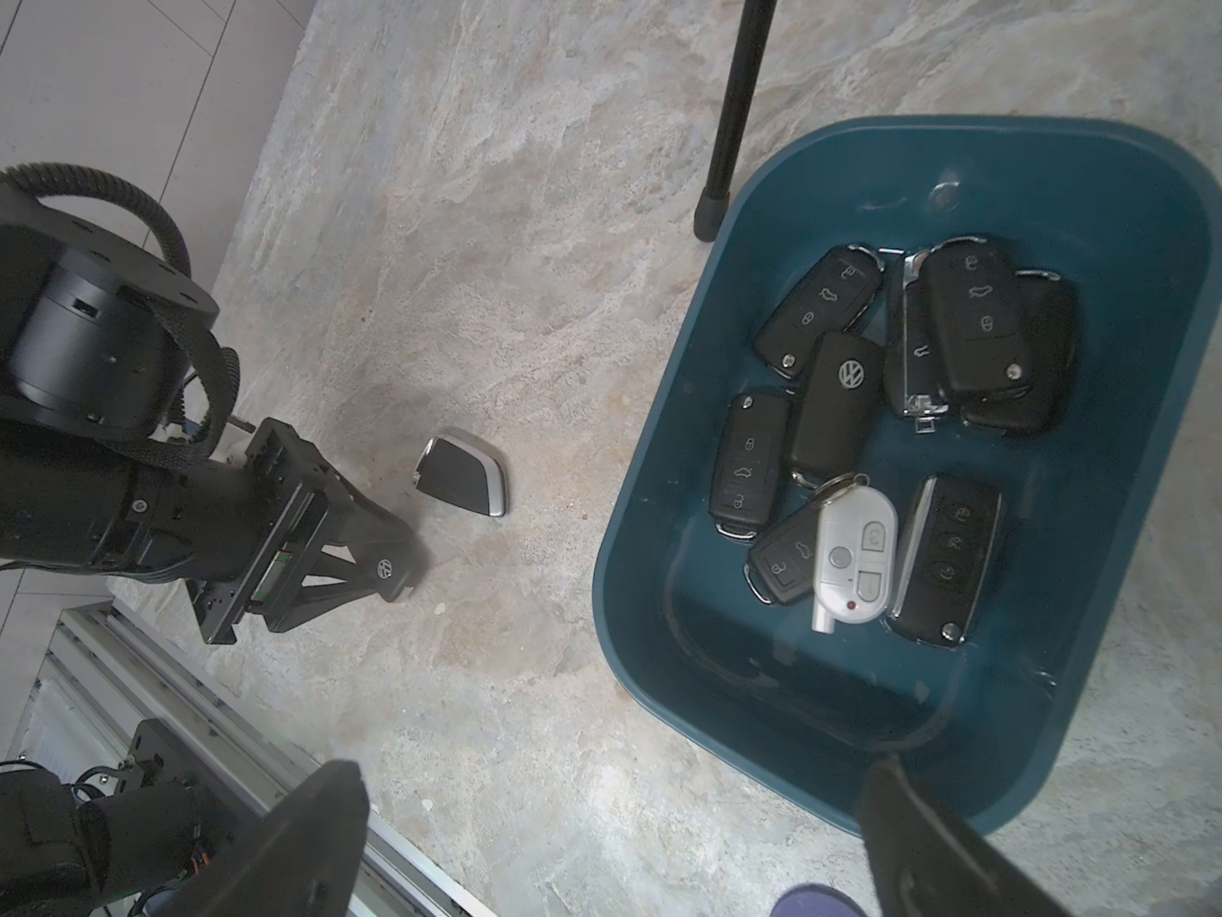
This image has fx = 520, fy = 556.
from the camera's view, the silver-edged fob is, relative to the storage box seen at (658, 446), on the left.
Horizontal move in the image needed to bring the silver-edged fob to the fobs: right.
